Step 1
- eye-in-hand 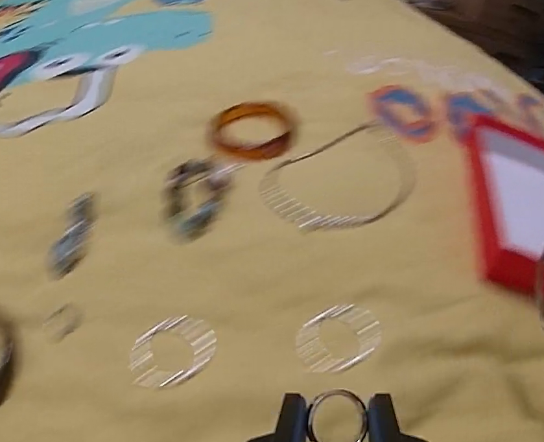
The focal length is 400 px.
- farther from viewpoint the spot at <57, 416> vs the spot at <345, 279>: spot at <345, 279>
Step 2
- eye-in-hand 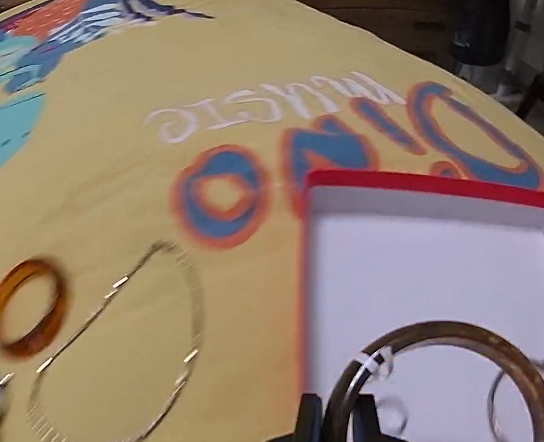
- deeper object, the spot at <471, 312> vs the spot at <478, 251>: spot at <478, 251>
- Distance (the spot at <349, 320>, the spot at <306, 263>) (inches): 1.7
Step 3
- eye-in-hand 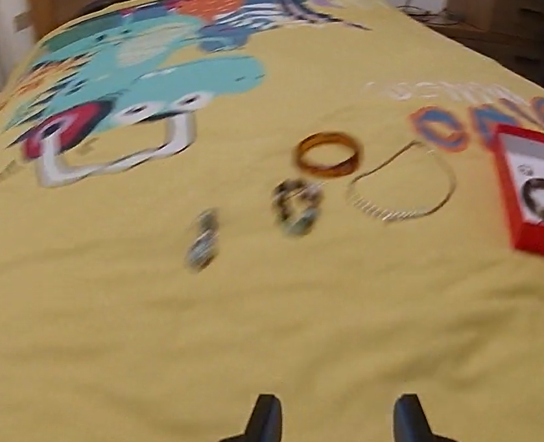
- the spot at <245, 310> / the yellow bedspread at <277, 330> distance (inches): 1.3
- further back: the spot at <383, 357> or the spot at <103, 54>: spot at <103, 54>
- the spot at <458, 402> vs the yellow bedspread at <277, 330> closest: spot at <458, 402>
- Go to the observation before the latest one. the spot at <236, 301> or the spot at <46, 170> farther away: spot at <46, 170>
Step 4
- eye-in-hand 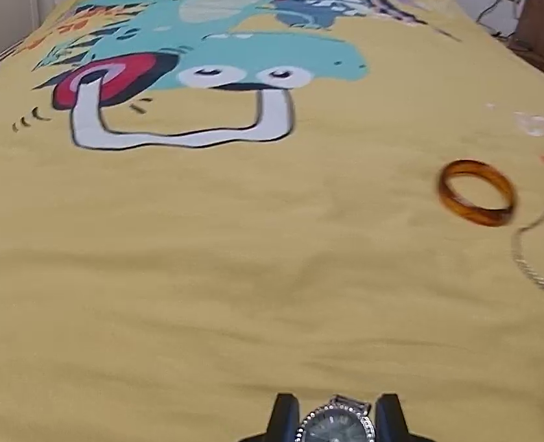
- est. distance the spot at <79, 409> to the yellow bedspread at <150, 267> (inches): 3.9
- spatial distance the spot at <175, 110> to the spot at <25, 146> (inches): 7.0
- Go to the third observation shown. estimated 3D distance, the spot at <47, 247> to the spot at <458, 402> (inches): 16.4
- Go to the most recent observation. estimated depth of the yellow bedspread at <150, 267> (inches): 9.7
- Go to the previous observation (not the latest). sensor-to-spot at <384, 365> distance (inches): 9.8
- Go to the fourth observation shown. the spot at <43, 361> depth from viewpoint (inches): 7.7
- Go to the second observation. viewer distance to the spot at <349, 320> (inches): 9.0
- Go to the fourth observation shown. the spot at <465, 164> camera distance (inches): 13.2
